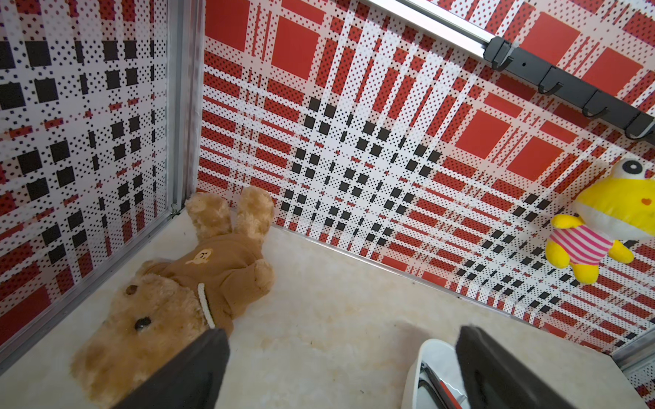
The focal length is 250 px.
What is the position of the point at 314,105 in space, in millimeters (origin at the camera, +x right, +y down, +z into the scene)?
(-23, -174, 467)

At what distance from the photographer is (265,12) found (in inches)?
15.59

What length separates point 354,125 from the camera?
0.476 meters

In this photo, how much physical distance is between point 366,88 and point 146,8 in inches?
13.07

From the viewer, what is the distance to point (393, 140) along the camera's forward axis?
48.0 centimetres

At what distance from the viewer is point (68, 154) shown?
0.321m

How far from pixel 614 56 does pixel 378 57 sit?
358mm

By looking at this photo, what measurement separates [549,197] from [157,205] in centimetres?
81.6

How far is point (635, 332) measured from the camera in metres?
0.610

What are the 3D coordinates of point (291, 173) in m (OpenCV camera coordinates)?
(-0.077, -0.065, 0.555)

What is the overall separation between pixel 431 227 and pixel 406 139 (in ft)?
0.721

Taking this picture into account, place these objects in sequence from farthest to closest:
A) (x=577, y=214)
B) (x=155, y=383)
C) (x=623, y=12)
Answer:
(x=577, y=214), (x=623, y=12), (x=155, y=383)

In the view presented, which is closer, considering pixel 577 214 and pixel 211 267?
pixel 211 267

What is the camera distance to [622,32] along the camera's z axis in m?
0.336

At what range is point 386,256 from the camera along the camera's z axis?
0.649 metres

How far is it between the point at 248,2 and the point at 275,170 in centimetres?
28.0

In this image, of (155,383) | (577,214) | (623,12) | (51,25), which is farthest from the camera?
(577,214)

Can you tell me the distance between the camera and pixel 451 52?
386mm

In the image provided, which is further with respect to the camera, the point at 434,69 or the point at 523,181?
the point at 523,181

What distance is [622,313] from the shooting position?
23.42 inches

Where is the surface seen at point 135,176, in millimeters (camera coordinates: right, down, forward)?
(-333, -46, 450)

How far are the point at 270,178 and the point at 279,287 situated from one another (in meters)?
0.225

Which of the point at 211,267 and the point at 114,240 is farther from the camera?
the point at 114,240
